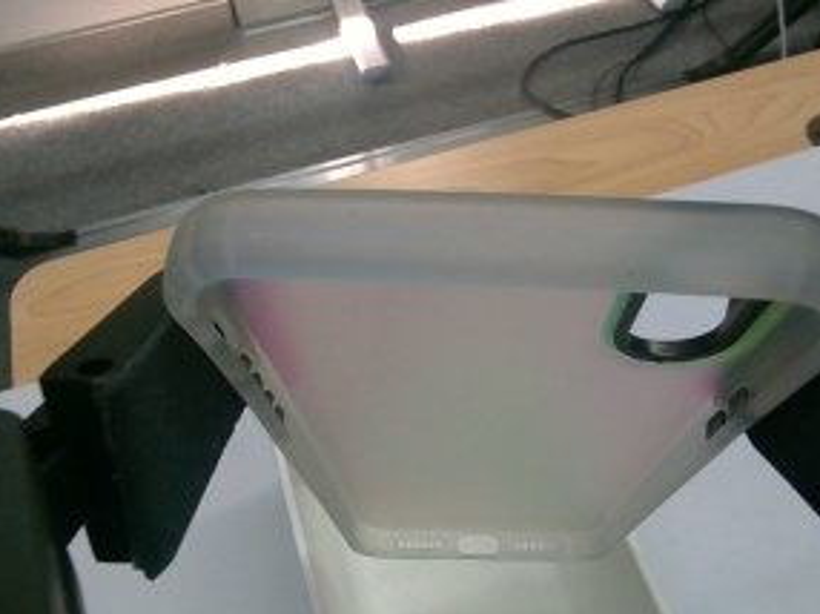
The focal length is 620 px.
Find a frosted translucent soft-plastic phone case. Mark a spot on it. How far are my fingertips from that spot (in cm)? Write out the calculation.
Where the fingertips would meet: at (471, 317), depth ≈ 10.8 cm
Frosted translucent soft-plastic phone case: at (491, 426), depth ≈ 10.1 cm
Forward = object depth - fingertip depth = 10.1 - 10.8 = -0.7 cm
Right of the fingertips ≈ 0.3 cm
Down from the fingertips ≈ 1.8 cm
Total distance = √(forward² + right² + down²) = √((-0.7)² + 0.3² + 1.8²) = 2.0 cm
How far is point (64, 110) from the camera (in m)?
1.402
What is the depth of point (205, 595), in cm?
26.3
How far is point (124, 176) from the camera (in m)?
1.306
